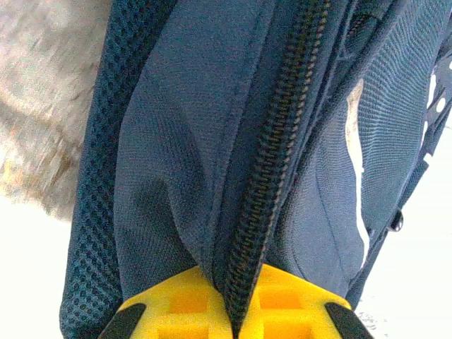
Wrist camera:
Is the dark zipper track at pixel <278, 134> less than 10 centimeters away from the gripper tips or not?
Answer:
yes
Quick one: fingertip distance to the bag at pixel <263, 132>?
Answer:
0.055 meters in a straight line.
